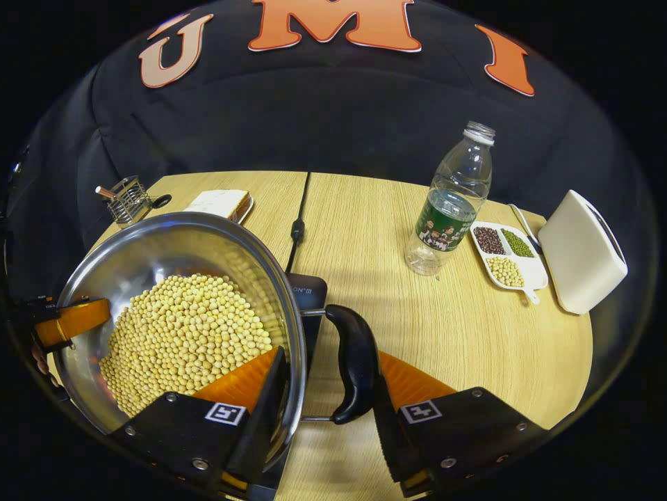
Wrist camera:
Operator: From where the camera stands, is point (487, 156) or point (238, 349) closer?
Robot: point (238, 349)
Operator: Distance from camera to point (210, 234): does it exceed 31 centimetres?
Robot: no
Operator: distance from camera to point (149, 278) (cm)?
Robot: 17.6 centimetres
